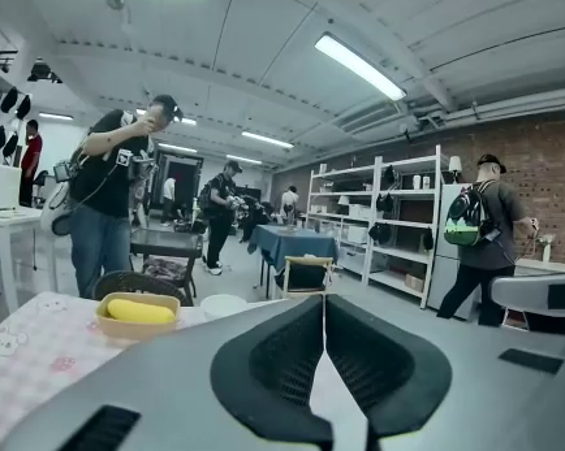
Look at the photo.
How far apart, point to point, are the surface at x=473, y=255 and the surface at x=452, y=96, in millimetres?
2511 mm or so.
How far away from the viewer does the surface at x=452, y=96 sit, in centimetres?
I'd estimate 184.3 cm.
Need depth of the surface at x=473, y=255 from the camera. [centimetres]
Depth: 108.8 cm.
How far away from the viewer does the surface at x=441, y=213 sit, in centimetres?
The depth is 191.7 cm.
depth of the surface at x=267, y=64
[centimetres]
Its depth is about 225.7 cm.
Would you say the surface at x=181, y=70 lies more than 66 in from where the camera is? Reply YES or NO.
YES
